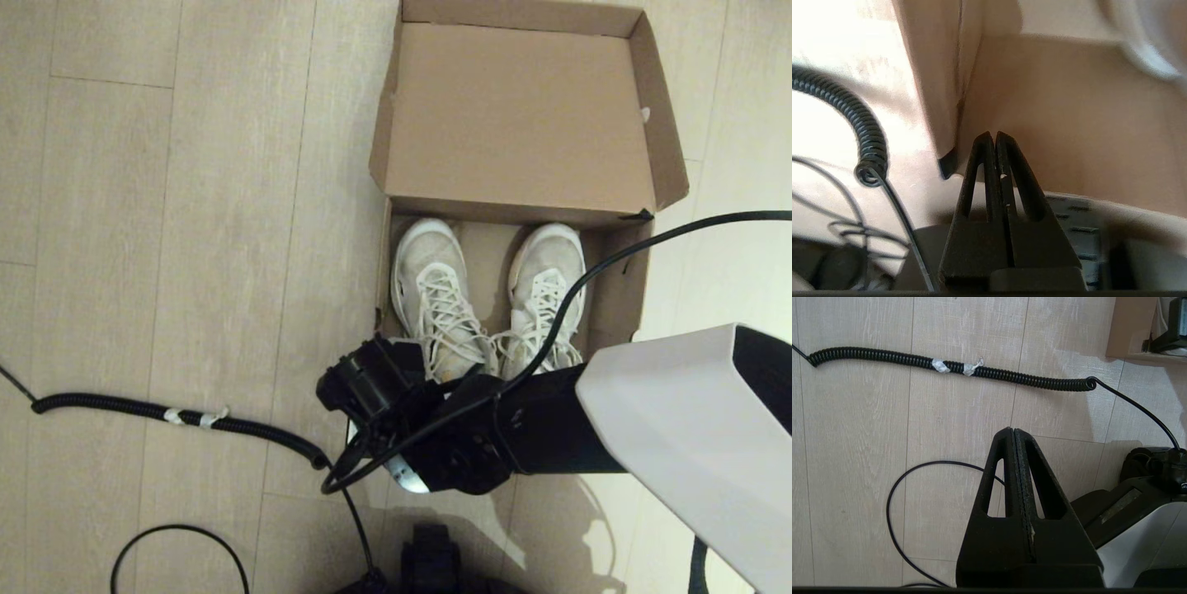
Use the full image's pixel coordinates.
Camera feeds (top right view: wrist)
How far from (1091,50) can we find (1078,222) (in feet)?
0.61

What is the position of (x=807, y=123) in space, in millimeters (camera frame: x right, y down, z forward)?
(-228, -31, 317)

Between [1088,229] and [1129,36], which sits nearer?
[1129,36]

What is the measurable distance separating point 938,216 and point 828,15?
14.08 inches

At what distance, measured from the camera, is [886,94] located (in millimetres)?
256

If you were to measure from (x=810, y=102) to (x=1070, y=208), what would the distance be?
305 millimetres

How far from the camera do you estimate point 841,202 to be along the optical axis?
54.0 cm

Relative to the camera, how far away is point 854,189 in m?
0.46

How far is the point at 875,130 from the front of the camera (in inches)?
7.76

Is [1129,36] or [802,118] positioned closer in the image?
[1129,36]

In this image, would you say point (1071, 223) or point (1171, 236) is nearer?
point (1071, 223)

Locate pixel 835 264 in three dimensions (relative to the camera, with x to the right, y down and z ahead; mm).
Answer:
(-509, 383, 835)

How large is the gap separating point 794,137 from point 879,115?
0.17 meters

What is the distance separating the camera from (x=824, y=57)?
226mm

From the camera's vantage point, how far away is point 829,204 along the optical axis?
567 mm

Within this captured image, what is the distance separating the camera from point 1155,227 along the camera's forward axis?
38.4 centimetres

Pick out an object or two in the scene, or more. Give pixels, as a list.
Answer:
- cardboard wall (1077,123)

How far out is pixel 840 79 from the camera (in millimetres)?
245
